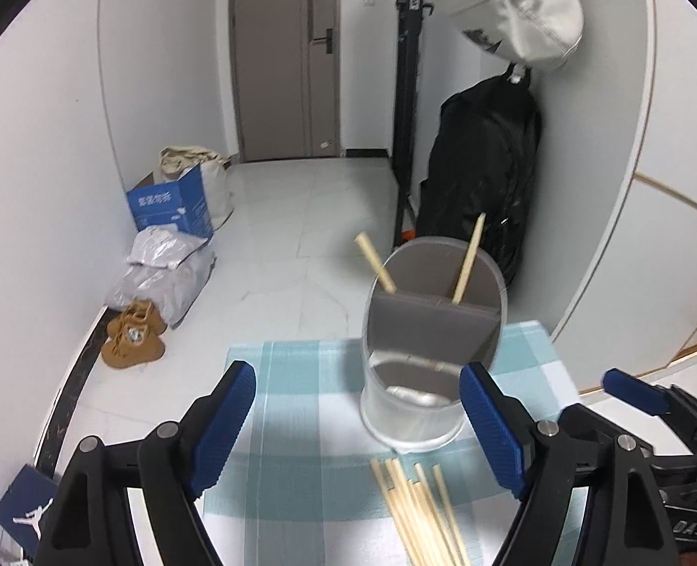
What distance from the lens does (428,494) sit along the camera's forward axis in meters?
0.232

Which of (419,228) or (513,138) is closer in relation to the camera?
(513,138)

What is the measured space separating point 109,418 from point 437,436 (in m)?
0.943

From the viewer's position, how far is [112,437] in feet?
1.992

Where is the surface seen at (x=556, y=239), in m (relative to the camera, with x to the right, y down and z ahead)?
(0.331, -0.071, 0.406)

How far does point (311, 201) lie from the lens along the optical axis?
1.713 m

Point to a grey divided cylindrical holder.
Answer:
[432,347]

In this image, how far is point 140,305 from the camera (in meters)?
0.883

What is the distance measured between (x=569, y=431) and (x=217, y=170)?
5.087 ft

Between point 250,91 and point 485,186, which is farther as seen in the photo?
point 250,91

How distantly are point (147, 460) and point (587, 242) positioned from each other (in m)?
0.480

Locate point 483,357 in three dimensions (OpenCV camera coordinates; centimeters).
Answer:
(11.1, 6.1, 23.1)

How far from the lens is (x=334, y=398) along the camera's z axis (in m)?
0.325

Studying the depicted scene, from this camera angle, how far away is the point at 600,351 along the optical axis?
46.4 centimetres

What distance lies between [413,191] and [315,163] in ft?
3.733

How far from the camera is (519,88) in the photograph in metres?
0.375

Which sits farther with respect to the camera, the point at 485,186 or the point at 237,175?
the point at 237,175

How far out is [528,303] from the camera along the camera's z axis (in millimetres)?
495
